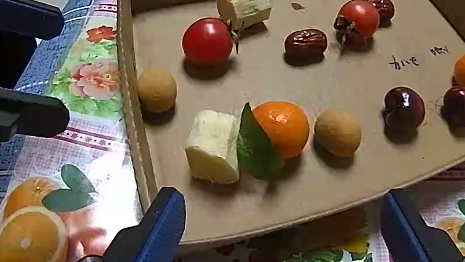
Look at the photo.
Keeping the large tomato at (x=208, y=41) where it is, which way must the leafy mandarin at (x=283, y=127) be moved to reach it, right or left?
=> left
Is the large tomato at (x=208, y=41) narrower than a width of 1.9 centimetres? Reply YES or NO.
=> NO
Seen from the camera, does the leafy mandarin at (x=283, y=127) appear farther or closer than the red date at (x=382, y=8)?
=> closer
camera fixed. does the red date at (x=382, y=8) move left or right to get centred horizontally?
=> left
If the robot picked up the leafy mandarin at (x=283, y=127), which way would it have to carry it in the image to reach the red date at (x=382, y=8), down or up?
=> up
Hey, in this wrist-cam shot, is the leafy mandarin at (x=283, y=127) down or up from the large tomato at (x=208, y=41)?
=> down
